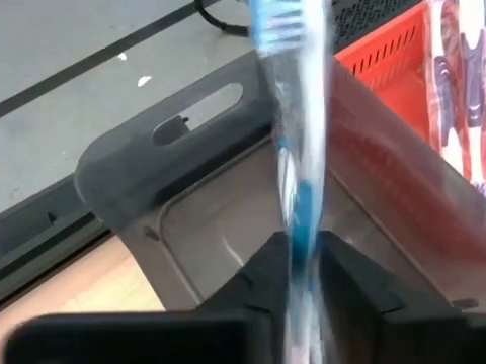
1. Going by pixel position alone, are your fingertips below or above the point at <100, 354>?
above
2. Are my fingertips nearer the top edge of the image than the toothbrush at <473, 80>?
no
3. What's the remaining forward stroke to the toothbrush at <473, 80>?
about 4.4 inches
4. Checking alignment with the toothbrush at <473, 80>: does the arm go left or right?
right
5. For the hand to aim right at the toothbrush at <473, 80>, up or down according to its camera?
up
